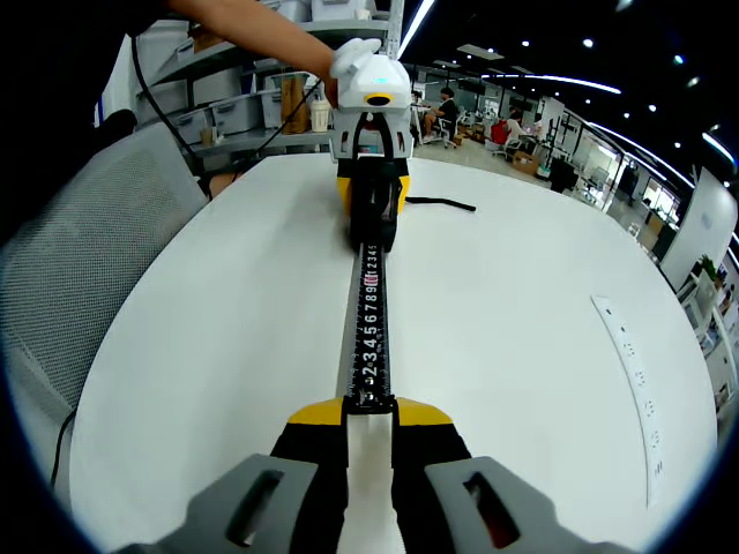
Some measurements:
Question: Point to the blade.
Answer: (370, 312)

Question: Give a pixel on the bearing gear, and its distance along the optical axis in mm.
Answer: I can't answer that: there isn't a bearing gear in the photo.

